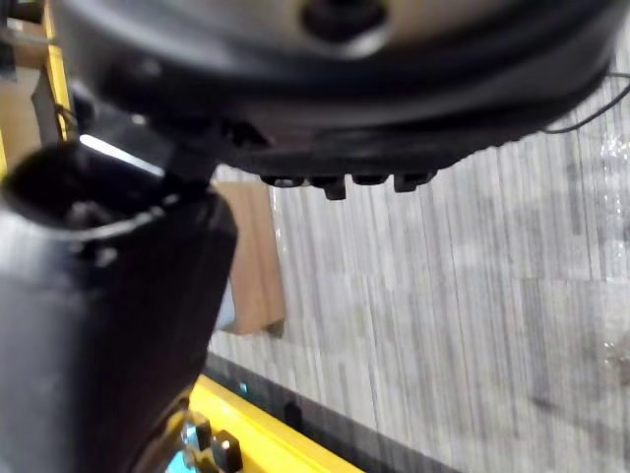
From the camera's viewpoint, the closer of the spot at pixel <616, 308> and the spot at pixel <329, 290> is the spot at pixel <616, 308>.
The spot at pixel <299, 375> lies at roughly 130 centimetres from the camera.
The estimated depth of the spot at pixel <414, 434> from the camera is 95 centimetres.
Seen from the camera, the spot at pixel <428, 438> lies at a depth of 92 centimetres.
